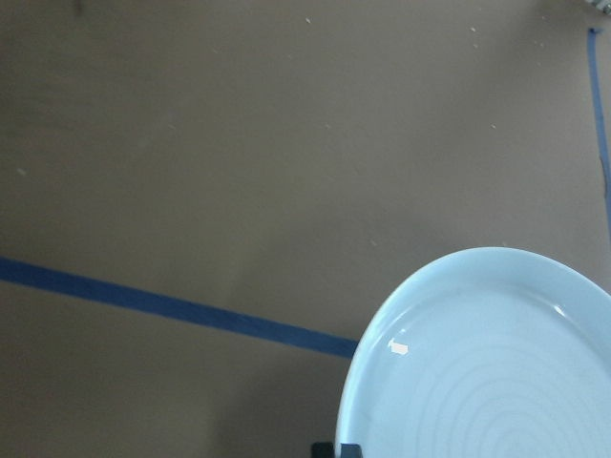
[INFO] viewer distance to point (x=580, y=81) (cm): 39.1
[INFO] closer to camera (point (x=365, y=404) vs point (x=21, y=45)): point (x=365, y=404)
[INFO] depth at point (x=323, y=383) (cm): 22.3
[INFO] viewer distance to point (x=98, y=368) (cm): 19.2
